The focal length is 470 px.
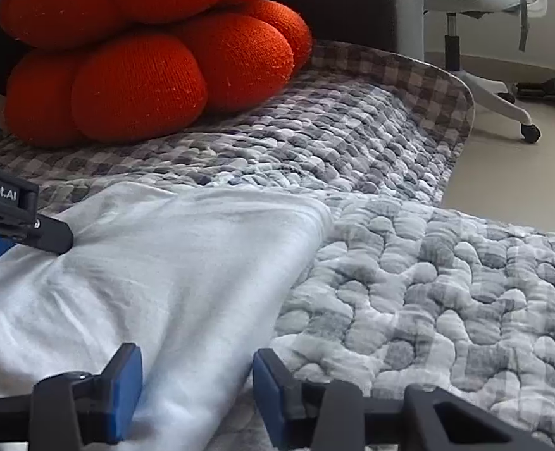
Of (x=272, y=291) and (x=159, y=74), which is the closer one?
(x=272, y=291)

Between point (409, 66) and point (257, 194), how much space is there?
0.41 m

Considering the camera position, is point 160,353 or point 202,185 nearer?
point 160,353

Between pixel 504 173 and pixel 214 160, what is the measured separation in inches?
40.36

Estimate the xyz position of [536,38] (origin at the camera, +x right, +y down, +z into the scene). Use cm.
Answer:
(112.0, -77.5, 165.4)

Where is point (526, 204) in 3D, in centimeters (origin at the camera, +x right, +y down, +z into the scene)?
(60.8, -5.4, 102.8)

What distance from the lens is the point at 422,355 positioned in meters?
0.18

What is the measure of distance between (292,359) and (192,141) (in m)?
0.28

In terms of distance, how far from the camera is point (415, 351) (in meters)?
0.18

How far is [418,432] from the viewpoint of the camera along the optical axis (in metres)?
0.07

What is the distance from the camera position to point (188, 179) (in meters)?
0.35

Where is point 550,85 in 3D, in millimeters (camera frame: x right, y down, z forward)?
(1112, -554, 1597)

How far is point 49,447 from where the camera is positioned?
6.1 cm

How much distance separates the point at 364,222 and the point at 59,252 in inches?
6.21

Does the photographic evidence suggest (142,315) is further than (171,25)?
No

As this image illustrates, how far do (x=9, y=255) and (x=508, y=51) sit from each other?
205.1 centimetres

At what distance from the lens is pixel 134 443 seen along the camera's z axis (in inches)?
4.78

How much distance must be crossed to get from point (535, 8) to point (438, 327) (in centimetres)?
137.9

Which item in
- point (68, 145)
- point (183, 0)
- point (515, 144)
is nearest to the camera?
point (183, 0)

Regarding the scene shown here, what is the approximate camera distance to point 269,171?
0.36 m

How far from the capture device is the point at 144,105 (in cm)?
40.0

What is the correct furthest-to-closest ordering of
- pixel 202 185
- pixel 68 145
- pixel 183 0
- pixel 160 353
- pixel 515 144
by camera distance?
pixel 515 144, pixel 68 145, pixel 183 0, pixel 202 185, pixel 160 353

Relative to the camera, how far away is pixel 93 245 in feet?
0.73
